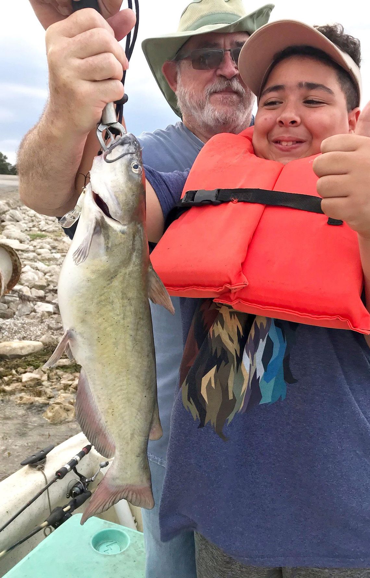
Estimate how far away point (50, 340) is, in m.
9.039
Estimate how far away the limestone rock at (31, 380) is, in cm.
781.2
